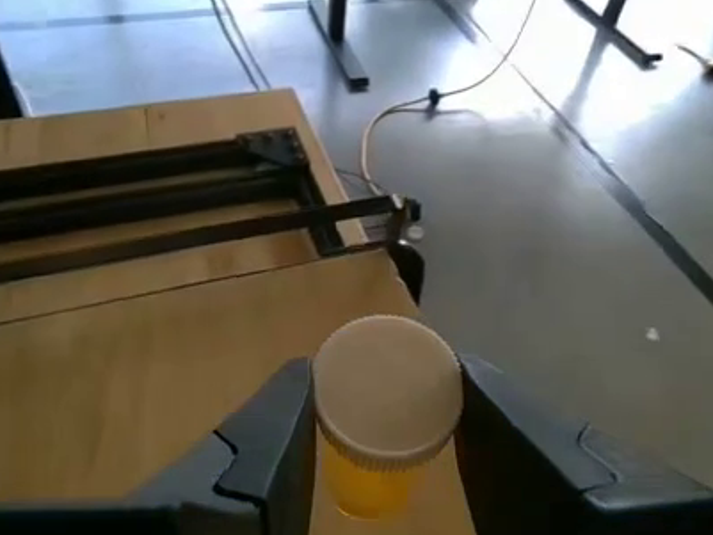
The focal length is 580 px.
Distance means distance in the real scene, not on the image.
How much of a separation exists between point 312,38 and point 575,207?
1.35 metres

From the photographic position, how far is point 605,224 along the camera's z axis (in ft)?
6.01

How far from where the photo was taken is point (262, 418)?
3.02 inches

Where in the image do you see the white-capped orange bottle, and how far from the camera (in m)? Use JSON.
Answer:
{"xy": [379, 413], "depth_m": 0.091}

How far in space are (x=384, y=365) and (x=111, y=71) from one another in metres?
2.42

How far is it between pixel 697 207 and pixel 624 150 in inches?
13.02

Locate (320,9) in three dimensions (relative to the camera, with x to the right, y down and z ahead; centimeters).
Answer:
(-16.7, -119.1, 267.7)

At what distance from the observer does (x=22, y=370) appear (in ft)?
0.74

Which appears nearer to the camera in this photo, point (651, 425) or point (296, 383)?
point (296, 383)

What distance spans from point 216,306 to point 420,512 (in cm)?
12.3

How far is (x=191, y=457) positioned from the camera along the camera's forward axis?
2.60 inches

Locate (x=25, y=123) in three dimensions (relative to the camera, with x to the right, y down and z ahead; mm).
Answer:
(-337, -147, 573)

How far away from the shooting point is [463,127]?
213.6cm

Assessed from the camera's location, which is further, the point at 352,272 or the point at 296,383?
the point at 352,272

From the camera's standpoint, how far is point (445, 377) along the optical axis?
0.10 m

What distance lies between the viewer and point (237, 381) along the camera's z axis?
232mm

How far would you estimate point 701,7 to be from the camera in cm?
300.8

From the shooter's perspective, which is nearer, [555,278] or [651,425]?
[651,425]
